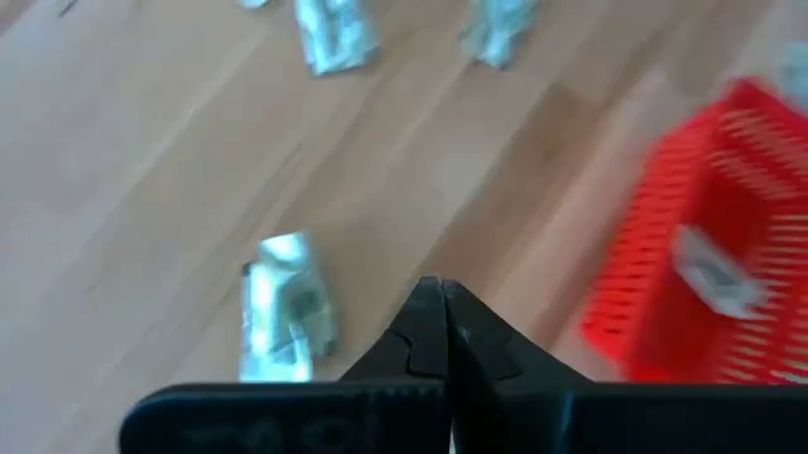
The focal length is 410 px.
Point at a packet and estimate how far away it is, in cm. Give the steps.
Pixel: (284, 322)
Opposite edges: (244, 307), (333, 307)
Span in the image = 333 - 244 = 89 px
True span ~ 4.3 cm
Depth = focal length * true span / span in the image = 410 * 4.3 / 89 = 19.8 cm
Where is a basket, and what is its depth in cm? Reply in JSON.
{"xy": [720, 240], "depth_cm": 23.7}
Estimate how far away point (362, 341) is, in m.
0.206
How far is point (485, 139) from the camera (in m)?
0.222
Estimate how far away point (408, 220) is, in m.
0.213
